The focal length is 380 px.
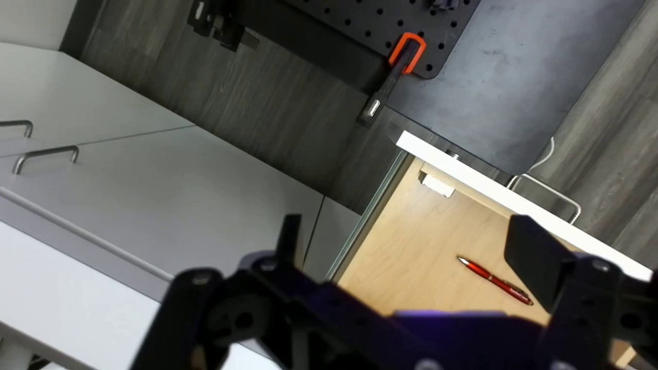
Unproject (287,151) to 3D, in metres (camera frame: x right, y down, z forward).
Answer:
(-0.152, -0.118, 1.277)

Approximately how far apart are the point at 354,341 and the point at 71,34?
1.465 metres

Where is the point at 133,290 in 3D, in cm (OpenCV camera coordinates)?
(-22.1, 11.6, 42.0)

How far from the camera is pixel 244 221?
0.740m

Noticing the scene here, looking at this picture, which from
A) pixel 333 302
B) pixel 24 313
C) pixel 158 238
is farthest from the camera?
pixel 158 238

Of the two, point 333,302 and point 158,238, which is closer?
point 333,302

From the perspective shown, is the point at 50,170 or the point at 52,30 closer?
the point at 50,170

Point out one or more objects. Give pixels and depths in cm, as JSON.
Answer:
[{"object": "open drawer", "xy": [411, 247], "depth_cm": 55.1}]

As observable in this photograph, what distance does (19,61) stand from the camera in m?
0.906

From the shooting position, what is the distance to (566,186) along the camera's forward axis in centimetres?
119.6

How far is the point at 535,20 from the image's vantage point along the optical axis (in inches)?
16.34

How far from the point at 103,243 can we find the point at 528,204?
0.510m

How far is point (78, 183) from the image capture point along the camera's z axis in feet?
1.833

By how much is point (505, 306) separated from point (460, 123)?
303mm

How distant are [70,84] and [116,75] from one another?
0.343 meters

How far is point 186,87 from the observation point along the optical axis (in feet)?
4.123

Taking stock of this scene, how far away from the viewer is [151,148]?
834 mm

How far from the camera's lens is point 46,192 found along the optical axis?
500mm
